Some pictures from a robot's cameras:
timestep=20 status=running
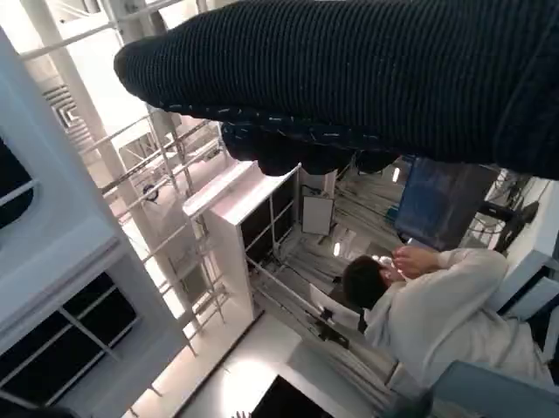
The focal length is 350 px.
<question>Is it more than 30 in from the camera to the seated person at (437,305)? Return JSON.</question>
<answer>{"value": true}</answer>
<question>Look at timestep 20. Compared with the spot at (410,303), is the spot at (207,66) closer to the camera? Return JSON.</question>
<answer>{"value": true}</answer>
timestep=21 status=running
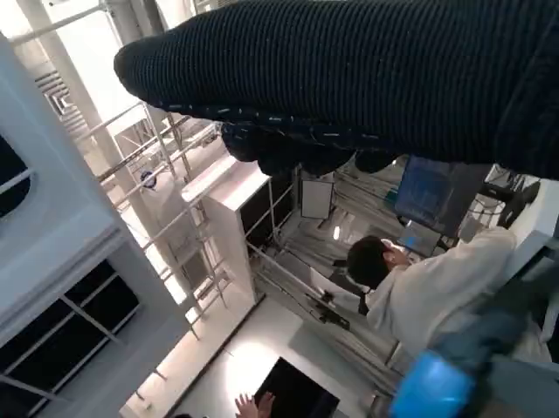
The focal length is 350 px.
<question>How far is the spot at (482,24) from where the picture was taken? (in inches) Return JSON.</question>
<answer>{"value_in": 2.2}</answer>
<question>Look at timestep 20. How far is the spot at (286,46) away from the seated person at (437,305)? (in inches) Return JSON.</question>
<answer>{"value_in": 45.8}</answer>
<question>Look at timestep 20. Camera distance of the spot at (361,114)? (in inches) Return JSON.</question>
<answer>{"value_in": 2.6}</answer>
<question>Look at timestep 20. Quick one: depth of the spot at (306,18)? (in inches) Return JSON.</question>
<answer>{"value_in": 2.7}</answer>
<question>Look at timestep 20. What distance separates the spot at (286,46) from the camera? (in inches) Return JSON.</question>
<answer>{"value_in": 2.7}</answer>
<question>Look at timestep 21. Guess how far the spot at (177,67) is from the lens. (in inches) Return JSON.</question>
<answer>{"value_in": 3.2}</answer>
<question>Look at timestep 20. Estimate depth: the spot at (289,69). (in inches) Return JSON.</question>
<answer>{"value_in": 2.7}</answer>
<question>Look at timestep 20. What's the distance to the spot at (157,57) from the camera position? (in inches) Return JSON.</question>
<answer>{"value_in": 3.3}</answer>
